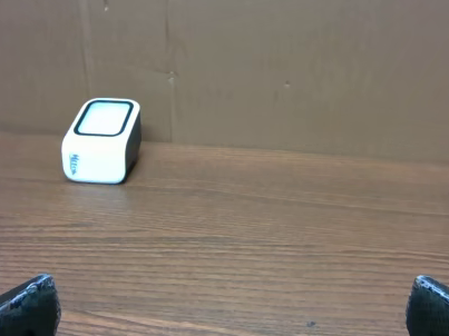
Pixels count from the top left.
range to the white barcode scanner from gripper tips: 0.446 meters.
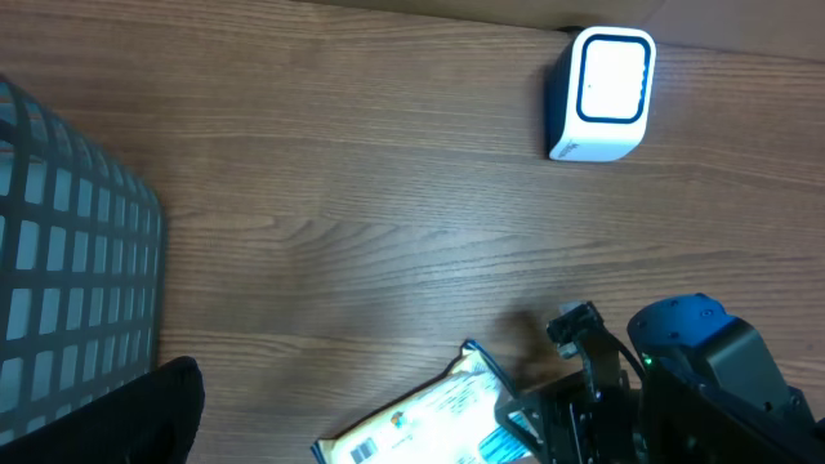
range to the grey plastic basket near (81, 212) from gripper tips: 0.280 meters.
